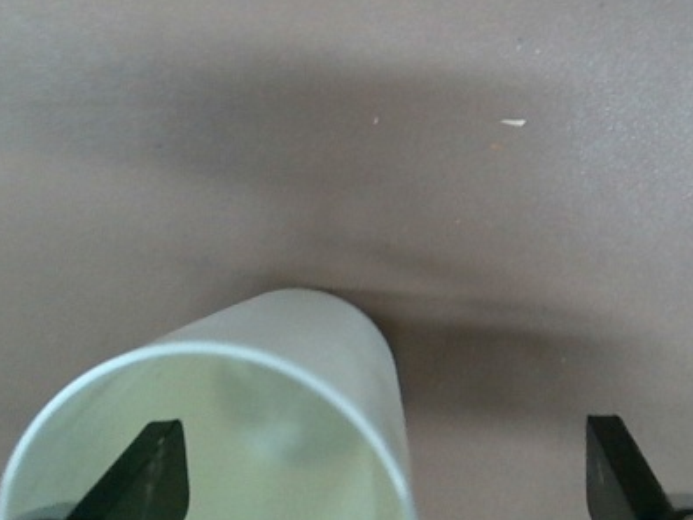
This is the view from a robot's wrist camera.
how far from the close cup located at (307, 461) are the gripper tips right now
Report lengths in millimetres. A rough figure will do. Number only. 48
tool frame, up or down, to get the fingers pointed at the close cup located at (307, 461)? down
